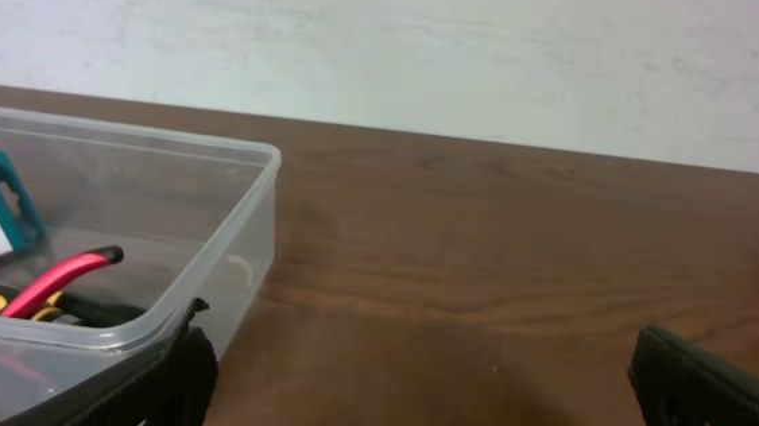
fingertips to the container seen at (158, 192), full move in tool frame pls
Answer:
left 20.5 cm, down 6.2 cm and forward 23.9 cm
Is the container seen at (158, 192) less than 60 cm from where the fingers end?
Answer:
yes
